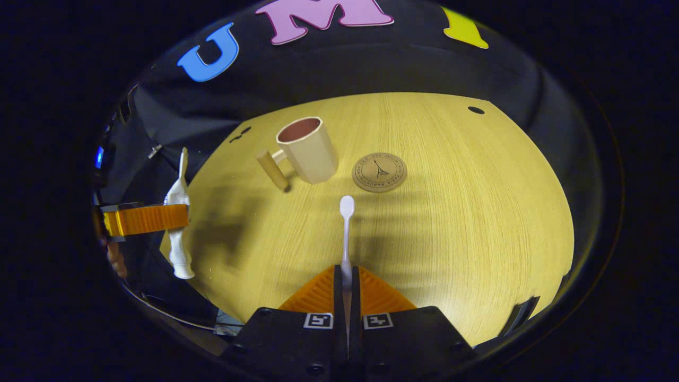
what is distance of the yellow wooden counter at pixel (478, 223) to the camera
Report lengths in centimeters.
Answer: approximately 17.8 cm
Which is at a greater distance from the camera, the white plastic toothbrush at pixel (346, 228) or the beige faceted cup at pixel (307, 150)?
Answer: the beige faceted cup
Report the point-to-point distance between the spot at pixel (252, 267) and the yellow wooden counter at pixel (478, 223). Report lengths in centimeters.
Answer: approximately 35.4 cm
